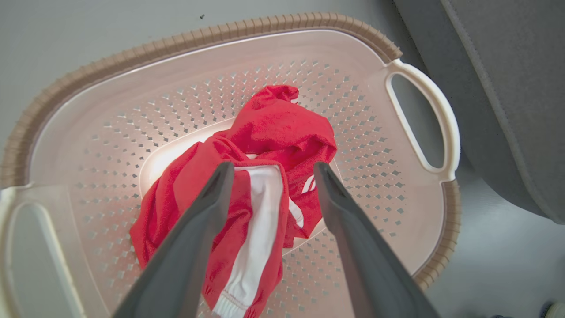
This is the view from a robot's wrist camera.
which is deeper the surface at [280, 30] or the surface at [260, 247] the surface at [280, 30]
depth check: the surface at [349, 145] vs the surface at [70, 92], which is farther the surface at [349, 145]
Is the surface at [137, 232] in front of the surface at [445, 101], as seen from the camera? no
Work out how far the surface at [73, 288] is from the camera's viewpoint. 125 mm
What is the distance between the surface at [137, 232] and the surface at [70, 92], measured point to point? 131 mm
